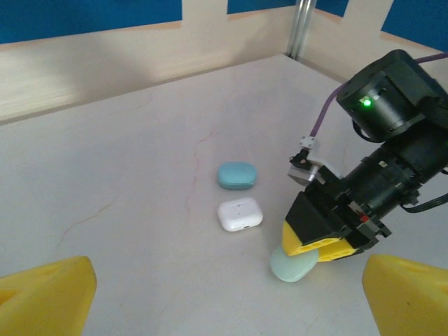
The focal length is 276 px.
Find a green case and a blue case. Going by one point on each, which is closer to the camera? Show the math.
Green case: pixel (294, 263), depth ≈ 31.3 cm
Blue case: pixel (238, 176), depth ≈ 41.3 cm
Depths: 31.3 < 41.3
Closer to the camera: green case
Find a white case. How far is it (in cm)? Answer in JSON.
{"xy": [239, 214], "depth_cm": 36.6}
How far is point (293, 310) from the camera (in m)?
0.302
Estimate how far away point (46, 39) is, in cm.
48.1
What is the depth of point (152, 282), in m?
0.312
